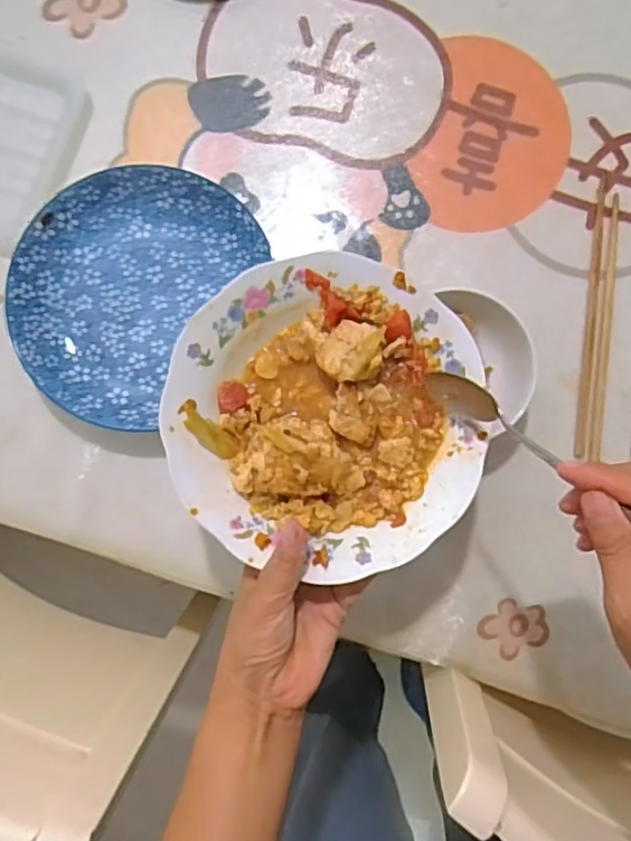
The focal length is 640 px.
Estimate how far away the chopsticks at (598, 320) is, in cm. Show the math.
Opposite edges: (610, 189), (587, 459)
Actual size ≈ 22.0 cm
Size in pixels = sqrt((610 - 587)^2 + (459 - 189)^2) = 271 px
Distance from the camera = focal length * actual size / size in pixels = 640 * 22.0 / 271 = 52.0 cm
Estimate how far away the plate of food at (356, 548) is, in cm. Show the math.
Opposite edges: (323, 252), (323, 586)
Actual size ≈ 20.5 cm
Size in pixels = 586 - 252 = 334 px
Distance from the camera = focal length * actual size / size in pixels = 640 * 20.5 / 334 = 39.3 cm
